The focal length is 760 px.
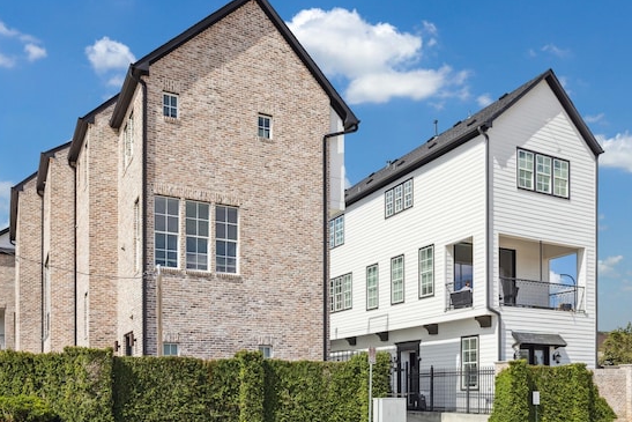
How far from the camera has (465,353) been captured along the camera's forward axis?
27.7m

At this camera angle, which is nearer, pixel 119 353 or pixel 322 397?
pixel 322 397

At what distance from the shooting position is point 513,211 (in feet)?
90.0

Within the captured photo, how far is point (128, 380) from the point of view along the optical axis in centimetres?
1777

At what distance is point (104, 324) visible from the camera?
24259 mm

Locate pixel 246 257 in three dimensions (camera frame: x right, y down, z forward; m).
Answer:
(-2.09, 1.39, 22.70)

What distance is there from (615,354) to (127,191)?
2931 cm

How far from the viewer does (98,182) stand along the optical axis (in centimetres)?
2515

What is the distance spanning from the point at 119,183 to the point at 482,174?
12622 millimetres

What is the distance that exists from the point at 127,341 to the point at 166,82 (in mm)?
7870

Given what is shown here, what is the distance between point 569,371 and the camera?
24519mm

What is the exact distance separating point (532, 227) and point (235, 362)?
13.8 metres

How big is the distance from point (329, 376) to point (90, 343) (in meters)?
8.63

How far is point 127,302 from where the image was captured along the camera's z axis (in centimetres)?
2258

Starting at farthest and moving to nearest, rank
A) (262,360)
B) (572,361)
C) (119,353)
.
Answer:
(572,361) → (119,353) → (262,360)

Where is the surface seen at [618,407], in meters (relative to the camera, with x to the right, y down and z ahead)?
(10.21, 6.63, 25.58)

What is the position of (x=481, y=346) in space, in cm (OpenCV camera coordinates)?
(586, 480, 2683)

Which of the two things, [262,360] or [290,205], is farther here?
[290,205]

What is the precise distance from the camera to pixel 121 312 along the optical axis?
23472 millimetres

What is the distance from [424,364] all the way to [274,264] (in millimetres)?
10208

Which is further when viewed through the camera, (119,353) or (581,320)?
(581,320)

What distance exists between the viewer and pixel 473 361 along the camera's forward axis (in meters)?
27.2

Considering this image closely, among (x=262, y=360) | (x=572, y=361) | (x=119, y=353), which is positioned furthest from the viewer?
(x=572, y=361)
